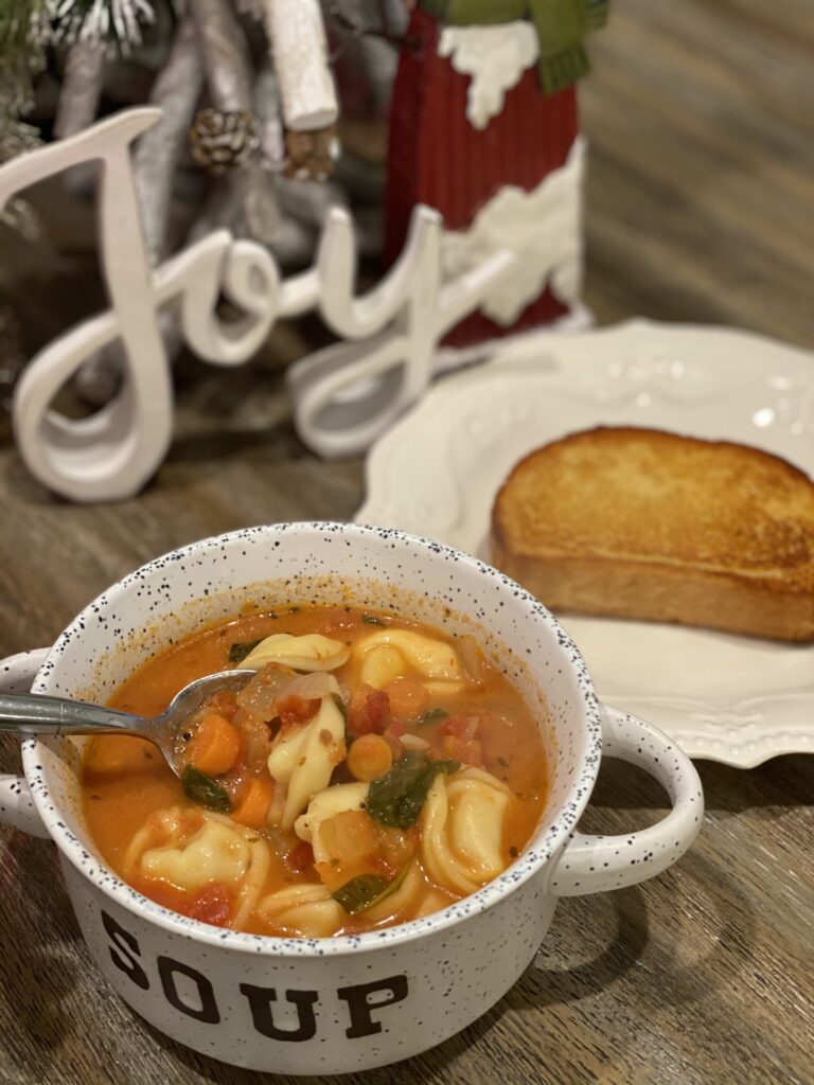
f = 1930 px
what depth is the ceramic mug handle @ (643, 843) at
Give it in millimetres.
450 mm

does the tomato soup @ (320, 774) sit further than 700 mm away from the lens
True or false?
False

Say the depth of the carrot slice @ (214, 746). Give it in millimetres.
480 mm

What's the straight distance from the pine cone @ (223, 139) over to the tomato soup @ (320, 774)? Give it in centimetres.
23.9 cm

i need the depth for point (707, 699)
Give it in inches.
22.2 in

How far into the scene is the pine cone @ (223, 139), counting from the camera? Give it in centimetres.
61.8 cm

